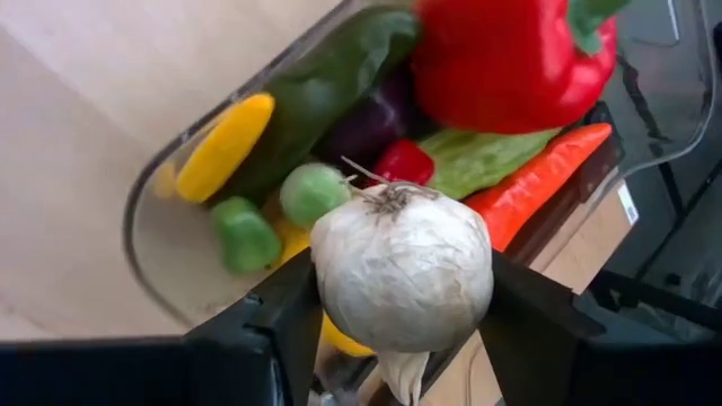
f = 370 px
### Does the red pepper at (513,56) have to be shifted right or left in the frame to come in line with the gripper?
Left.

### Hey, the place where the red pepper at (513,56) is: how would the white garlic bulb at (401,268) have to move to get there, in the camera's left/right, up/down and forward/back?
Right 43 millimetres, up 64 millimetres and forward 46 millimetres.

